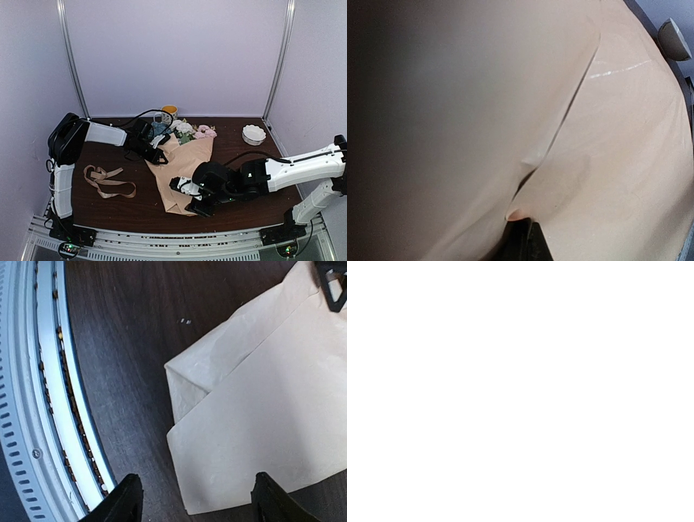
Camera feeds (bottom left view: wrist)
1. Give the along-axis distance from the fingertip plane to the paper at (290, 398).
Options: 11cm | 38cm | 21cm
11cm
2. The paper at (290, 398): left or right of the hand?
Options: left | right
right
